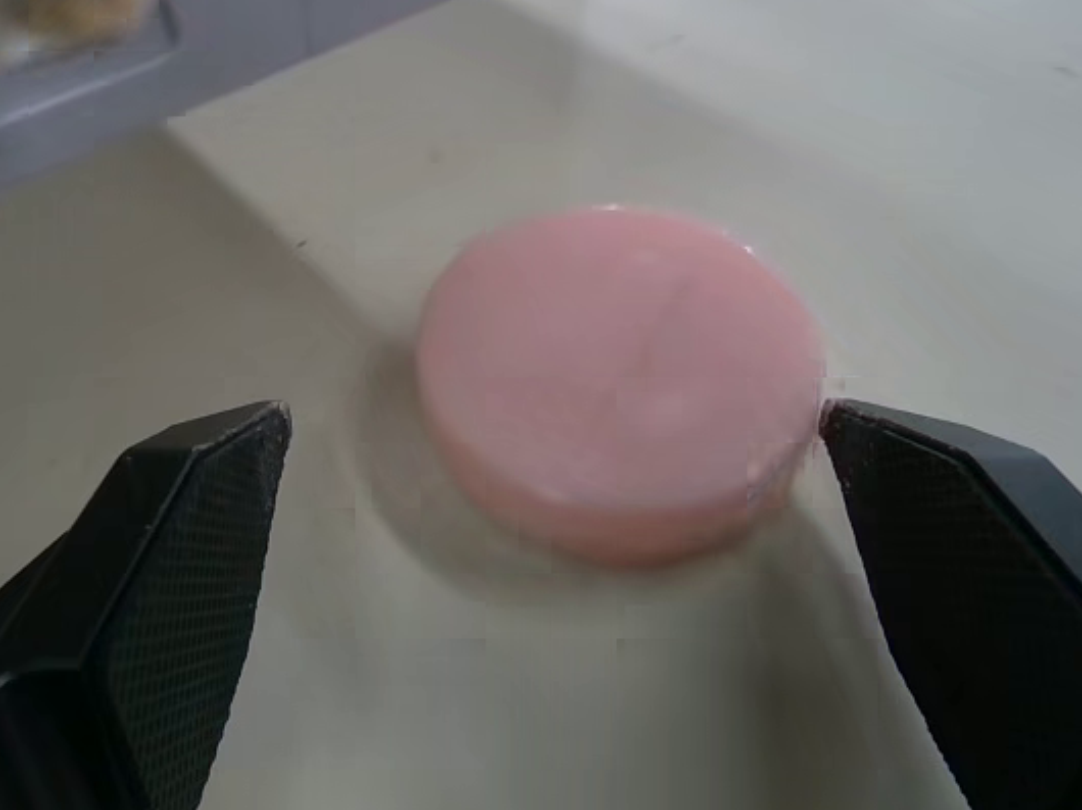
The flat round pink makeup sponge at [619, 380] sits 10 centimetres from the camera.
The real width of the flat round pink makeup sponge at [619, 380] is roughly 5 centimetres.
